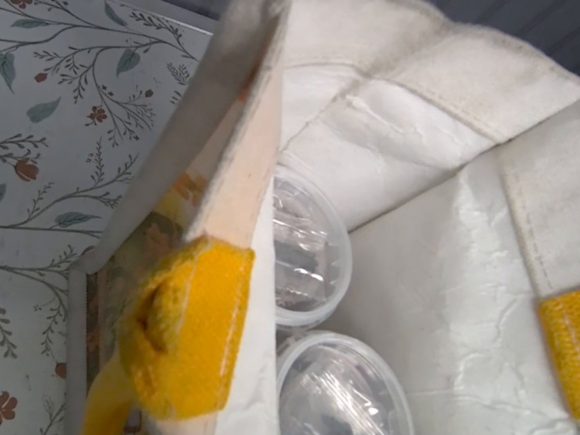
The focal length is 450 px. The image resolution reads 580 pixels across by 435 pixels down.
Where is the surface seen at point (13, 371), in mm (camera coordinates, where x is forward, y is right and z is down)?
(236, -167, 87)

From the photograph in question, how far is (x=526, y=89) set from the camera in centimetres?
17.9

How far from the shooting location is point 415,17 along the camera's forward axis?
0.476ft

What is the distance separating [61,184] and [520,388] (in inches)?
11.44

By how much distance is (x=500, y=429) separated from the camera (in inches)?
7.67

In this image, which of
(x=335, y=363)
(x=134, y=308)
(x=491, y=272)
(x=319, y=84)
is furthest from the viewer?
(x=491, y=272)

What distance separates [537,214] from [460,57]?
2.78 inches

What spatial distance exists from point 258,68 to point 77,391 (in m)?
0.226

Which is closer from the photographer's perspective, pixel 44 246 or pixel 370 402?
pixel 370 402

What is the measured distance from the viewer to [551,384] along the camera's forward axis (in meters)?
0.189

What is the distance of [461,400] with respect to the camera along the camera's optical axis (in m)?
0.204

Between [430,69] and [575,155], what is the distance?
68 mm

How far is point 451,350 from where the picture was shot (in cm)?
20.9

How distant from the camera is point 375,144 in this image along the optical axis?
197 mm

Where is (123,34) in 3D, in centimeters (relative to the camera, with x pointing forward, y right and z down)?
(38.9, -15.0, -15.3)

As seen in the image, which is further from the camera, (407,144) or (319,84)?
(407,144)

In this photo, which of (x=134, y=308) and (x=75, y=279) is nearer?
(x=134, y=308)

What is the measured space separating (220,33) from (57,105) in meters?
0.267

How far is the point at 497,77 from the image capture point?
0.173 m

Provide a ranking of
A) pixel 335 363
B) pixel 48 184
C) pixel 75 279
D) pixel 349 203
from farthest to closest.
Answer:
1. pixel 48 184
2. pixel 75 279
3. pixel 349 203
4. pixel 335 363

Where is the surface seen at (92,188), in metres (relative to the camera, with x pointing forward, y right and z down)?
(0.313, -0.148, -0.020)

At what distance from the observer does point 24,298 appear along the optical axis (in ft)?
0.839

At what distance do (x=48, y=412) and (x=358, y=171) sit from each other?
0.218 meters
